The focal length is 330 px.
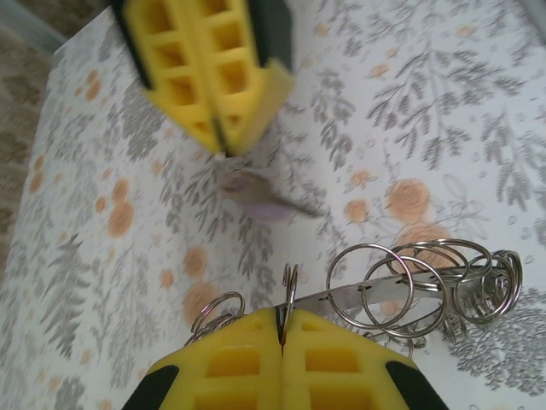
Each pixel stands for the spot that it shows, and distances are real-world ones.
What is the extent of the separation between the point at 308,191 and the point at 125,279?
0.23 metres

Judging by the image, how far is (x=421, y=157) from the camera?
9.53 inches

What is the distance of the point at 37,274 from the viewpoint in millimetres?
459

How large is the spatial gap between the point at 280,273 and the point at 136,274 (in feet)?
0.59

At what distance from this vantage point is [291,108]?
320 mm

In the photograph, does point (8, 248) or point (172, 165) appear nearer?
point (172, 165)

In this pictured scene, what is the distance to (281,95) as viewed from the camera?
0.13m

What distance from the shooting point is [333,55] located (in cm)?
31.4

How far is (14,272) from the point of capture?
19.42 inches

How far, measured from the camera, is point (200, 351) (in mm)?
70

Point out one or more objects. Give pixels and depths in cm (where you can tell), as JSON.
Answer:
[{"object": "keys", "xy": [266, 207], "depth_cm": 29.5}, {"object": "keyring", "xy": [401, 290]}, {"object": "flowered table", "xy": [444, 102], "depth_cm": 24.6}]

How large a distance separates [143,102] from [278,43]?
406mm

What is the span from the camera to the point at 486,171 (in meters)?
0.22

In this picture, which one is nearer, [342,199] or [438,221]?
[438,221]

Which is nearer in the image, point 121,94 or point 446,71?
point 446,71

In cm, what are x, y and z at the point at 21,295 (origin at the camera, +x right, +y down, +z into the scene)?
(-35.8, 12.6, 46.4)

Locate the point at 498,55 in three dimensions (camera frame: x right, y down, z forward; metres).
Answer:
(0.161, -0.108, 0.237)

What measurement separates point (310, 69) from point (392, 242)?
188 millimetres
